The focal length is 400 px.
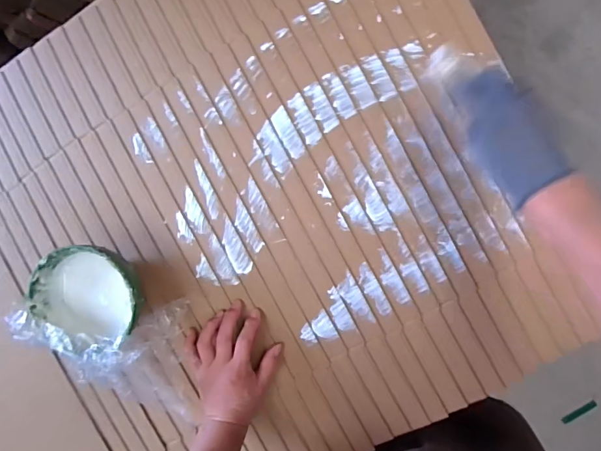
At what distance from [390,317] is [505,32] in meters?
0.929

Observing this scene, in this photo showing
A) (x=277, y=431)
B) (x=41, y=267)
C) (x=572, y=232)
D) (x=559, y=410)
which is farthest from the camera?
(x=559, y=410)

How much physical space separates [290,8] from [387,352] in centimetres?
44.7

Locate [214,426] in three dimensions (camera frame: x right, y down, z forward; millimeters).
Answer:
(-105, 246, 498)

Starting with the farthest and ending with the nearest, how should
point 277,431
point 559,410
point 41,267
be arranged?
point 559,410
point 277,431
point 41,267

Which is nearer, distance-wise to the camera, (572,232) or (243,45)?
(572,232)

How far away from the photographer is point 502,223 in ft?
1.602

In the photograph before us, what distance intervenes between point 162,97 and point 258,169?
0.153 m

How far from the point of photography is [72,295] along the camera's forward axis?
20.09 inches

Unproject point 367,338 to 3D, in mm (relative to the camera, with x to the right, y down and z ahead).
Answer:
(87, 146, 522)

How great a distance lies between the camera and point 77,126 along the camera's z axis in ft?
1.769

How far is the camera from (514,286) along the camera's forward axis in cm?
49.7

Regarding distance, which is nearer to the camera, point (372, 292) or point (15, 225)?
point (372, 292)

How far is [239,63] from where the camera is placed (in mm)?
501

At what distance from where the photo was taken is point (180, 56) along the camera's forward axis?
51.0cm

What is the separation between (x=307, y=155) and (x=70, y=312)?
35.3 centimetres

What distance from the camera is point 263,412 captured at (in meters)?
0.553

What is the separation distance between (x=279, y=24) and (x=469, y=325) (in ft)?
1.453

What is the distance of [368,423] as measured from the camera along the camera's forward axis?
21.17 inches

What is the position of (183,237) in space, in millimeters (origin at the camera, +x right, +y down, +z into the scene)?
(-153, 16, 531)

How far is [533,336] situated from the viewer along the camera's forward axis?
49.9 cm

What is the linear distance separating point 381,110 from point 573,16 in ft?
3.276

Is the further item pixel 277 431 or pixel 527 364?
pixel 277 431
